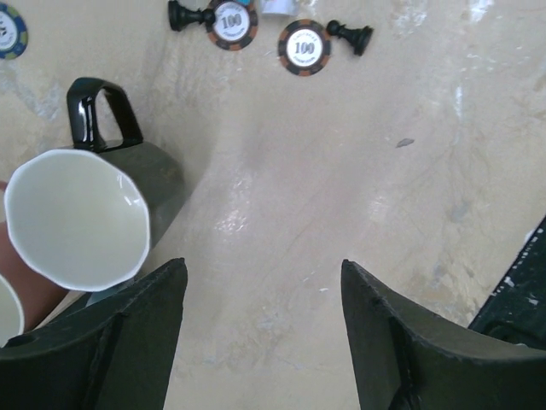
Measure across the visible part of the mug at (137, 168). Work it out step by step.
Actual size ~ 10.3 cm
Edges: (72, 85), (175, 216)
Size in pixels = sqrt((175 - 72)**2 + (216 - 85)**2) = 167 px
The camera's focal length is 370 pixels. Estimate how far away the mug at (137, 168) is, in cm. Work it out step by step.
Depth = focal length * actual size / size in pixels = 370 * 10.3 / 167 = 22.8 cm
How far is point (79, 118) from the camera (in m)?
0.197
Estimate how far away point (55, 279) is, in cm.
21.2
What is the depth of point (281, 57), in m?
0.276
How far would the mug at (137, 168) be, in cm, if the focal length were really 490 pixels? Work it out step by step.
Depth = focal length * actual size / size in pixels = 490 * 10.3 / 167 = 30.2 cm
